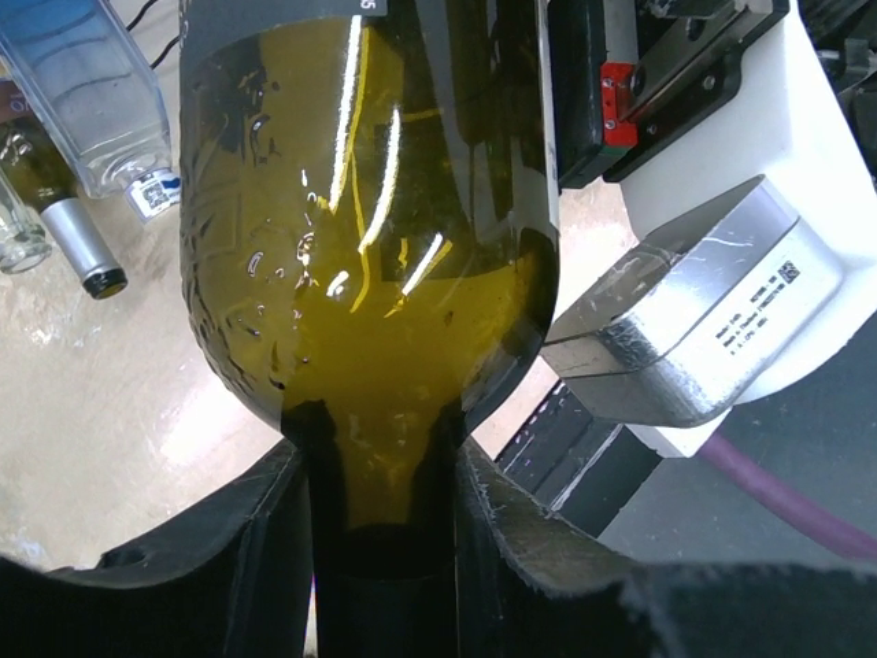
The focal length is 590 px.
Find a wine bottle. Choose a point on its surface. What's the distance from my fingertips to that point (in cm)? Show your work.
Where the fingertips would meet: pixel (383, 431), depth: about 14.8 cm
Wine bottle: pixel (370, 266), depth: about 10.6 cm
Ahead = object depth - fingertip depth = 10.6 - 14.8 = -4.2 cm
Right of the fingertips: about 0.0 cm
Down from the fingertips: about -3.6 cm
Total distance = sqrt(ahead^2 + right^2 + down^2) = sqrt((-4.2)^2 + 0.0^2 + (-3.6)^2) = 5.5 cm
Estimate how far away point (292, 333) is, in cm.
10.9
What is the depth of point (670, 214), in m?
0.130
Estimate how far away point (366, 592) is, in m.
0.117
